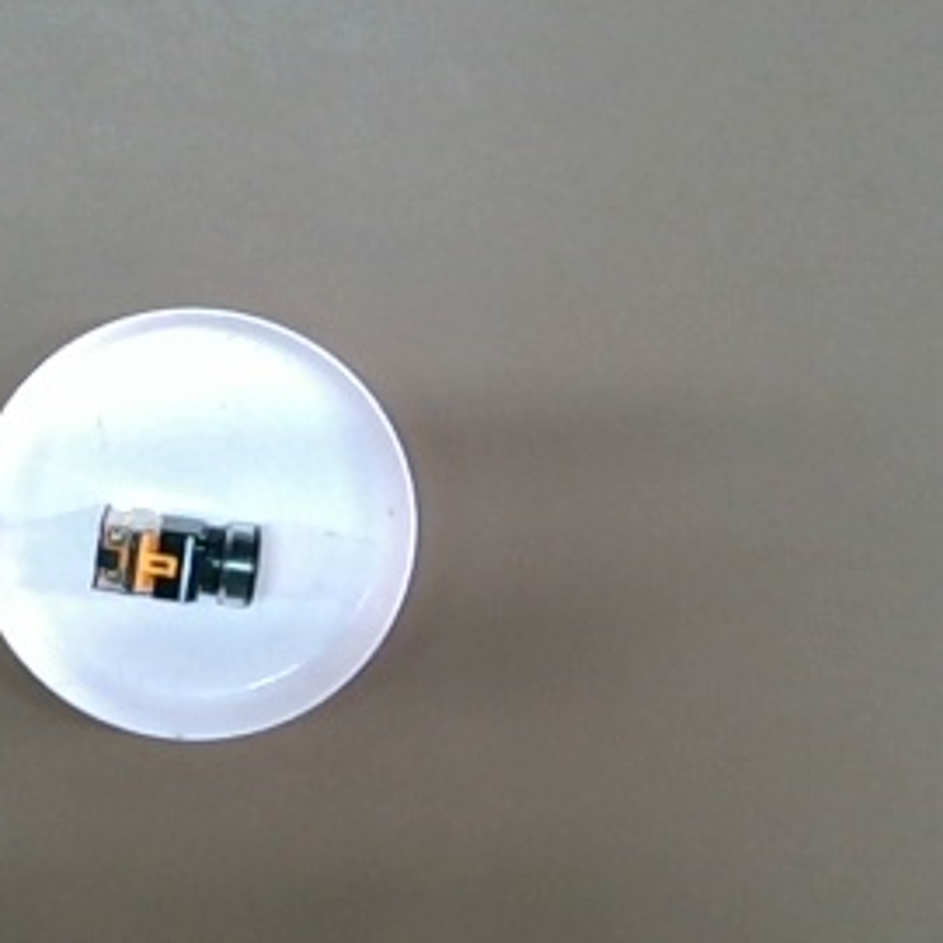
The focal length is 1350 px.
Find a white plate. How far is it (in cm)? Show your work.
Pixel: (207, 415)
Edges: (193, 311), (193, 739)
Apparent size = 739 - 311 = 428 px
Physical size ≈ 18.3 cm
Depth = focal length × physical size / apparent size = 1350 × 18.3 / 428 = 57.7 cm
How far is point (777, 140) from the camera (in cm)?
55.2
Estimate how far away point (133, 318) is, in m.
0.541
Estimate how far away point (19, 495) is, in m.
0.568
